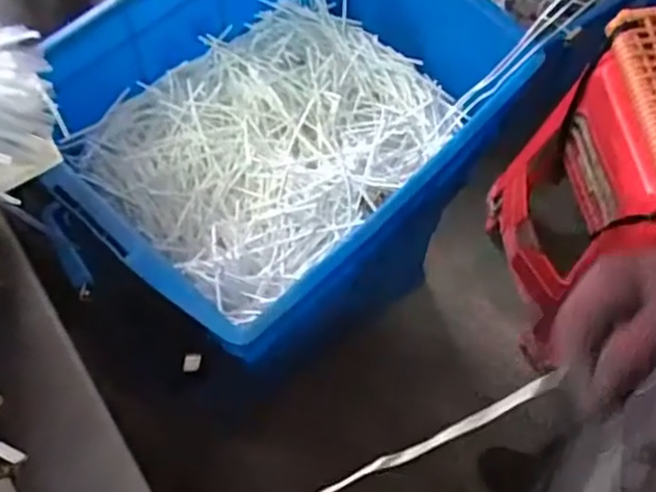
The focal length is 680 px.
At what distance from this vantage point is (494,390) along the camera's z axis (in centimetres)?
127.8

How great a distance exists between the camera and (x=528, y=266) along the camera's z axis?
3.784ft

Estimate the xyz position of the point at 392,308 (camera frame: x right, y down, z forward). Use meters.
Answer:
(0.123, 0.118, 1.276)

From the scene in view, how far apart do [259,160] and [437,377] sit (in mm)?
592

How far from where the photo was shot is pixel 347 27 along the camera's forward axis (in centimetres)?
104.7

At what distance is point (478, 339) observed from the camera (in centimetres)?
131.1

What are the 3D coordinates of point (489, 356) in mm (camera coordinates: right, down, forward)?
(316, 216, 1303)

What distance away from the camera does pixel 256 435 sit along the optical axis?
120.4cm

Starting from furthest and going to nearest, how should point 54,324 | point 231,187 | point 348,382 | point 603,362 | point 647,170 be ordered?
1. point 348,382
2. point 231,187
3. point 647,170
4. point 54,324
5. point 603,362

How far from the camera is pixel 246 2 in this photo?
3.319ft

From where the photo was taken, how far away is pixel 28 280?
606mm

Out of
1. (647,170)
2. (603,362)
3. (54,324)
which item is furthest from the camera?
(647,170)

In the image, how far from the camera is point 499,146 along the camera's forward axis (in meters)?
1.322

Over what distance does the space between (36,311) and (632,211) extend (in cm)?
70.3

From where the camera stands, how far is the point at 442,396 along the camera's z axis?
1.264 m

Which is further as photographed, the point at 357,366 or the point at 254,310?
the point at 357,366

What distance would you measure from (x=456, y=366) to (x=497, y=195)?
0.359 meters

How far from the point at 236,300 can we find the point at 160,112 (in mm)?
276

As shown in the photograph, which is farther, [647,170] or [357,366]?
[357,366]

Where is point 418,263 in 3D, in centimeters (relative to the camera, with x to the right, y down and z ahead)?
(17.5, 3.4, 128.9)

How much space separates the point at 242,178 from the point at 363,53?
28.4 cm

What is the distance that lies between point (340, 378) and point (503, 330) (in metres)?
0.349

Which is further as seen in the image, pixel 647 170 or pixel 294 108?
pixel 294 108
